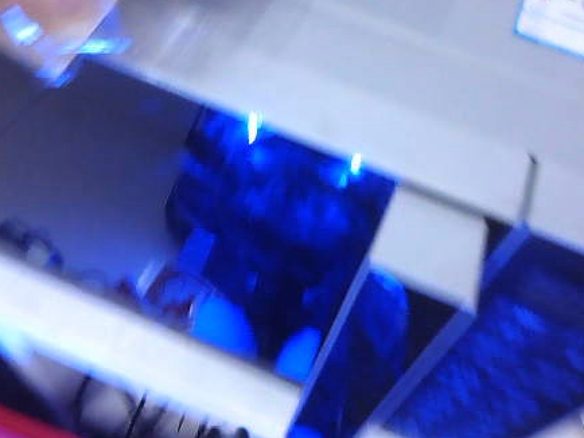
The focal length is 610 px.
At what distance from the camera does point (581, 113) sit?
23.6cm

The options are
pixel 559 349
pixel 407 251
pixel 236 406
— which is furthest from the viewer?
pixel 236 406

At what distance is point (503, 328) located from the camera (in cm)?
25.7

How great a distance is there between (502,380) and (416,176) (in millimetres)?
133

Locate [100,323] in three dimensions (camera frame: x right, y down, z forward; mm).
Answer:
(-138, 75, 442)

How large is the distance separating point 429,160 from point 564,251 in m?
0.05

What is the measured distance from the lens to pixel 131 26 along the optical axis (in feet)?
0.76

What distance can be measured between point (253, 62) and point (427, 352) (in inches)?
5.02

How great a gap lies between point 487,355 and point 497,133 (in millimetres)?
108

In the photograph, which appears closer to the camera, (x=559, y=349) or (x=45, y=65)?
(x=45, y=65)

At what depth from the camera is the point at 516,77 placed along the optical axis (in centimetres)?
24.2

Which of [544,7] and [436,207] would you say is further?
[544,7]

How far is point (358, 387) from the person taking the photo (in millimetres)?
288

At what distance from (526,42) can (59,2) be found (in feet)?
0.60

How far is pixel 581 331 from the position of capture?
0.24 metres

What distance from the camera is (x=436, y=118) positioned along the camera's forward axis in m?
0.23

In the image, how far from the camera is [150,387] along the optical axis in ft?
1.40

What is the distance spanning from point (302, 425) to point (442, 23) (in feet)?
0.79

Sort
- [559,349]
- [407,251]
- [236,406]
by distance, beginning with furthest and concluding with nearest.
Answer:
[236,406], [559,349], [407,251]

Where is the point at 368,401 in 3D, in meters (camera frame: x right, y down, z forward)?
(0.036, 0.086, 0.295)

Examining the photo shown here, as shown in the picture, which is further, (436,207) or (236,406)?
(236,406)

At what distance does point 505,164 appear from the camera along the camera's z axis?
0.22 meters

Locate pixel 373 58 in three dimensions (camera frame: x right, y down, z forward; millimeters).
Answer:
(32, -63, 239)
